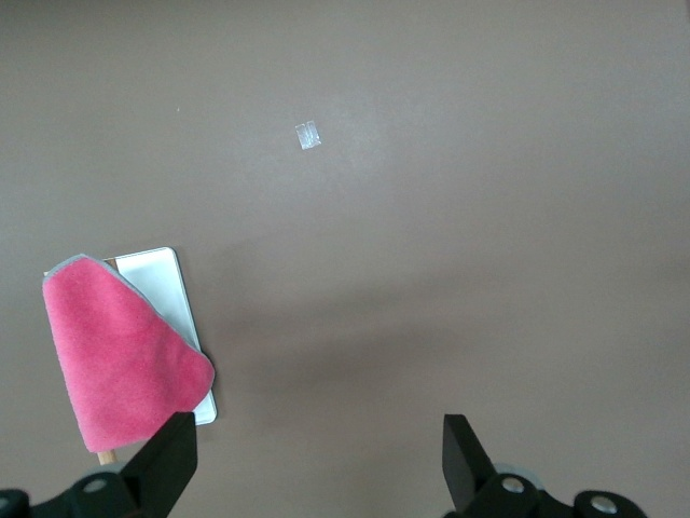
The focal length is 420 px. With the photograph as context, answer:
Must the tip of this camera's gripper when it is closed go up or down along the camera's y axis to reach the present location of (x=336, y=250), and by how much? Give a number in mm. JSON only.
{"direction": "up", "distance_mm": 79}

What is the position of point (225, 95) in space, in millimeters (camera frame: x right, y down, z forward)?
(-150, -206, 510)

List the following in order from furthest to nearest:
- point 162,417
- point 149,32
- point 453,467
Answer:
1. point 149,32
2. point 162,417
3. point 453,467

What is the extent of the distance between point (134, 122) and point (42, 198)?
0.503ft

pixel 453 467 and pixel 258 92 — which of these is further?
pixel 258 92

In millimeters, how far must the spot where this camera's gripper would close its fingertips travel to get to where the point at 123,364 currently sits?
349

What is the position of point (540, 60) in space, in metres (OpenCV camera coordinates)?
(0.235, -0.248, 0.507)

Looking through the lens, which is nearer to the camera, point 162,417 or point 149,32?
point 162,417

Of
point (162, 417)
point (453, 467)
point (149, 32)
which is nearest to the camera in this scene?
point (453, 467)

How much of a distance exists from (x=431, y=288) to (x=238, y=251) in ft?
0.828

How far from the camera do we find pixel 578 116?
51.5 centimetres

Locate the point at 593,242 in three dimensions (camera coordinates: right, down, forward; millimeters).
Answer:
(316, -28, 534)

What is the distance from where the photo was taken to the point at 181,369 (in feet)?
1.624

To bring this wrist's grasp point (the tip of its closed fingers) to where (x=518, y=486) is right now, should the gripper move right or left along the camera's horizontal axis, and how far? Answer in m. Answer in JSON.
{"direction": "right", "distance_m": 0.052}

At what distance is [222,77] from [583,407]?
637 mm

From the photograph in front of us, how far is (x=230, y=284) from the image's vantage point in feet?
1.770

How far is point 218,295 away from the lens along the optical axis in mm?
542

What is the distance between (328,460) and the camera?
0.570 meters

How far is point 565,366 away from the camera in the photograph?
555mm

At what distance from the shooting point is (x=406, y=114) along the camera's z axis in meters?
0.514

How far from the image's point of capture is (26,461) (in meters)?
0.569

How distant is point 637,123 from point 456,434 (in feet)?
1.817

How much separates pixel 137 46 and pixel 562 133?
1.747 feet

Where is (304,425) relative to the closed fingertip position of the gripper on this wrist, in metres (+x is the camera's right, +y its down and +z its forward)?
(-0.049, 0.157, 0.400)

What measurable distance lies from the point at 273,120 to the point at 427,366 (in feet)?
1.220

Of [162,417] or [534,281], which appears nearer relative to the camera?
[162,417]

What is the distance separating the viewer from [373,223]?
53.0 centimetres
